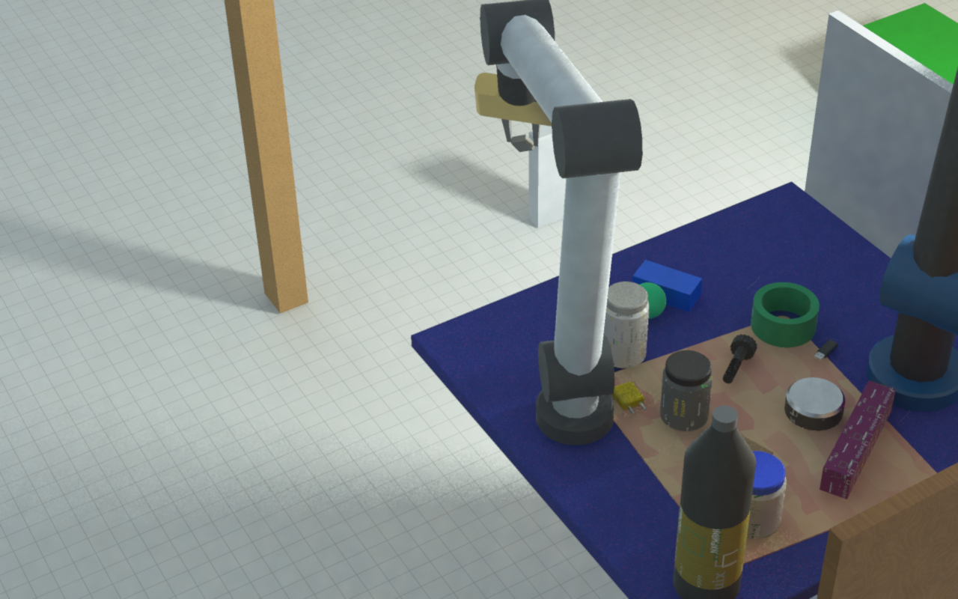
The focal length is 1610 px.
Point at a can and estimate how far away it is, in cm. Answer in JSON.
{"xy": [814, 404], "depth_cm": 233.2}
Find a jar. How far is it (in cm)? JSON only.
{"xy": [686, 391], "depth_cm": 228.6}
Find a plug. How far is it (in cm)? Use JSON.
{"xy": [628, 396], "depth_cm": 238.1}
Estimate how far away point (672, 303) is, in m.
2.558
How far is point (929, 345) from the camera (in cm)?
232.1
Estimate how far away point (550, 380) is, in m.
2.256
